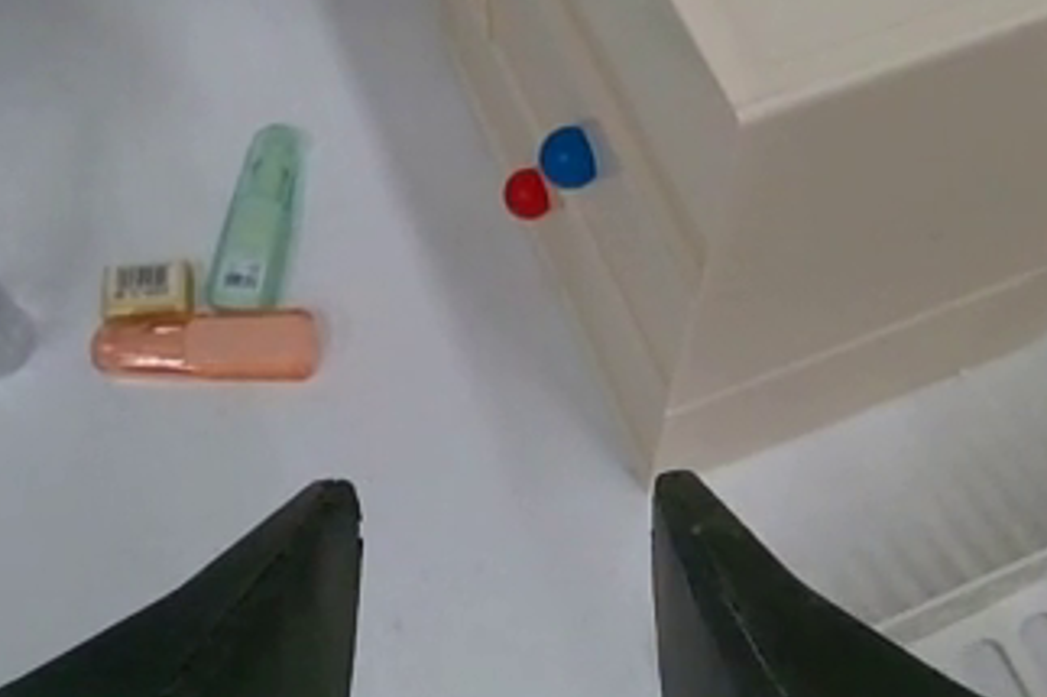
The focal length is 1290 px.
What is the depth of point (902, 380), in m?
0.464
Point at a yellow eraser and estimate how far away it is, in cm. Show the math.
Position in the image: (137, 290)
Edge pixels: (100, 294), (191, 285)
Span in pixels = sqrt((191 - 100)^2 + (294 - 285)^2) = 91 px
Real span: about 3.5 cm
Depth = focal length * real span / span in pixels = 1290 * 3.5 / 91 = 49.6 cm
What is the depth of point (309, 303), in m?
0.499
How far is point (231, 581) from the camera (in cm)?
10.9
